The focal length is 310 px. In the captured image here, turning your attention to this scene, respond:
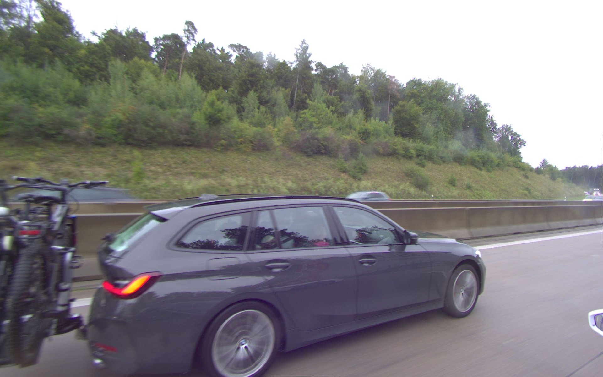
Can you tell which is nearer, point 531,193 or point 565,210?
point 565,210

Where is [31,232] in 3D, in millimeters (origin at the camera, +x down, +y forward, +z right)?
(297, 2274, -2005)

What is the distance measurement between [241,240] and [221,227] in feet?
0.64

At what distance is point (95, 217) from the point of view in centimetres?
205

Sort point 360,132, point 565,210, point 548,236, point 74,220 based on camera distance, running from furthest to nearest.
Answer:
point 360,132 → point 565,210 → point 548,236 → point 74,220

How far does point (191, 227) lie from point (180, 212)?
132 centimetres

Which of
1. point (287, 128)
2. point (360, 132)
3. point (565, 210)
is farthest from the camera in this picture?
point (360, 132)

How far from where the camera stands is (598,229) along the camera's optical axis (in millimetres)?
13530

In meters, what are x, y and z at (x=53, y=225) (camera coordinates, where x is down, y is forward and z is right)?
(0.25, 2.40, -1.94)

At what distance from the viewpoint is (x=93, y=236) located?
6.45ft

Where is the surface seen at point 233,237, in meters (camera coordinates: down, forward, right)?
(0.37, 2.54, -0.57)

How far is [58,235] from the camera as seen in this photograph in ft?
7.19

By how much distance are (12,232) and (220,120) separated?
3466cm

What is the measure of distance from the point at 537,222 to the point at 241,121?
30.3m

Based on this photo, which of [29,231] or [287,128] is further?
[287,128]

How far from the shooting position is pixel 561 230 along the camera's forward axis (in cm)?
1236

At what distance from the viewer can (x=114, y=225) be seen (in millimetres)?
2882

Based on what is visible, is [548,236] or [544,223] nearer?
[548,236]

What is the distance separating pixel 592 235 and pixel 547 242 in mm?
3709

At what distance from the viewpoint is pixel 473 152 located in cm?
7124

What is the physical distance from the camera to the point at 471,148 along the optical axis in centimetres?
7442

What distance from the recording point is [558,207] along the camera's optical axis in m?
14.7

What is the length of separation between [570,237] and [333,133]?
3426 cm
